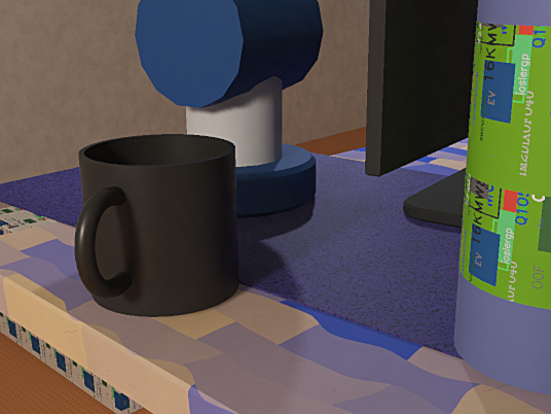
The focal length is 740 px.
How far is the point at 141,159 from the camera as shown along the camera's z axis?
1.508ft

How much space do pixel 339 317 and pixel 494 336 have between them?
3.77 inches

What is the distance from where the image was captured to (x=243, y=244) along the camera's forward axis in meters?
0.514

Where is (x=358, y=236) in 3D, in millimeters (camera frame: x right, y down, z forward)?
(59, 21, 529)

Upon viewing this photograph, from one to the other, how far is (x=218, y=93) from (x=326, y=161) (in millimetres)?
233

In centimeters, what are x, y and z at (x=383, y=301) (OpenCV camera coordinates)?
(6.2, 5.3, 41.9)

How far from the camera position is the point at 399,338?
378 millimetres

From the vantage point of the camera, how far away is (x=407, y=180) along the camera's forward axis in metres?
0.678

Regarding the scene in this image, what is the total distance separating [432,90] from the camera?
0.380 meters

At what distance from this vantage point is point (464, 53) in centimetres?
40.7

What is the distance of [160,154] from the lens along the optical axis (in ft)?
1.516

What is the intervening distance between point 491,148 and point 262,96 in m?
0.290

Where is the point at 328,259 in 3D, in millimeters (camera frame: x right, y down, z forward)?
(35, 34, 485)

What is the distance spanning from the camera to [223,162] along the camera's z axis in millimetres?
400

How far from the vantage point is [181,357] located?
0.359 metres
